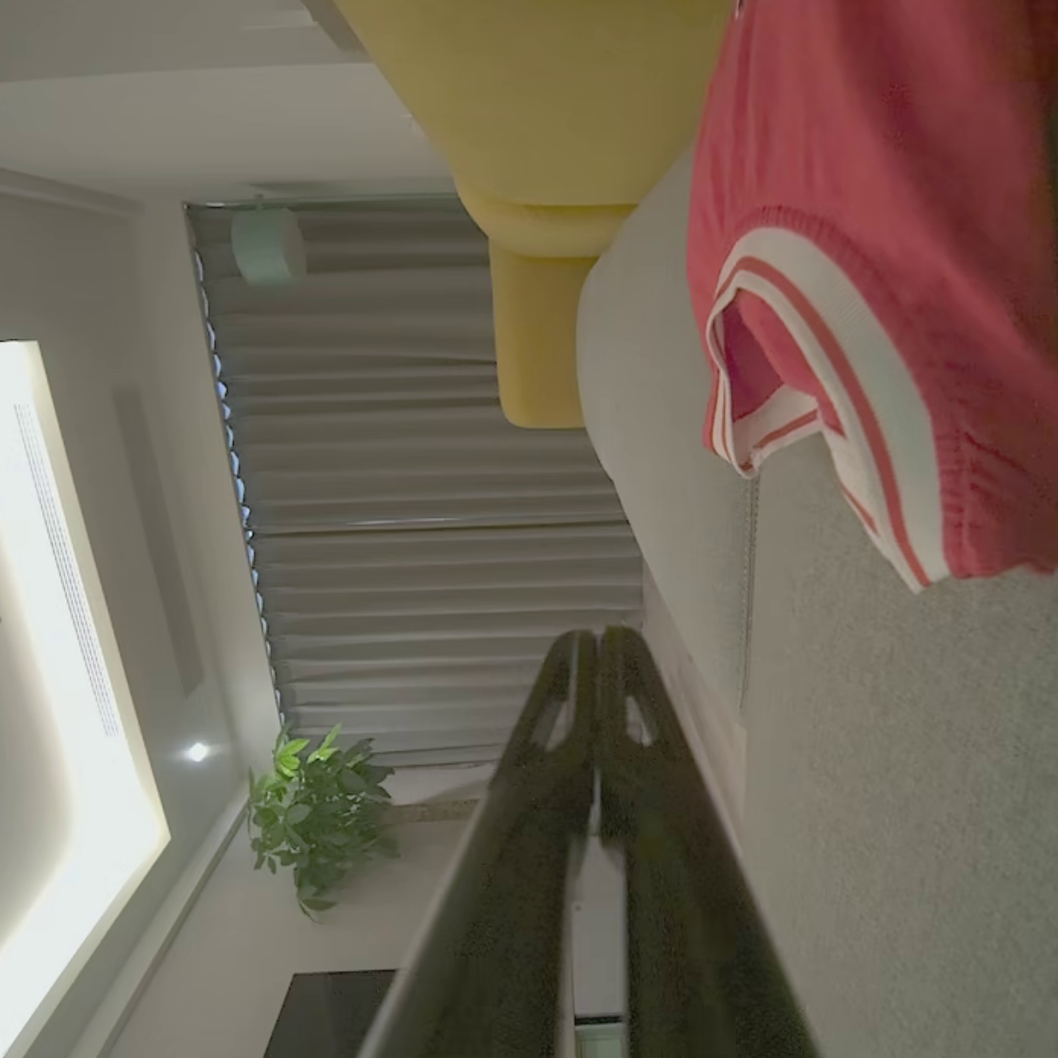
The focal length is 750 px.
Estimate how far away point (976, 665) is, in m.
0.194
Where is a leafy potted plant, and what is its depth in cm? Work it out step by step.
Location: (316, 812)
Edges: (313, 740), (330, 906)
Span in pixels = √((330 − 313)² + (906 − 740)²) = 167 px
Actual span ≈ 78.1 cm
Distance = focal length × actual span / span in pixels = 750 × 78.1 / 167 = 350.7 cm
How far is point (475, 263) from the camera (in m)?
3.502
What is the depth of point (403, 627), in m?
4.107
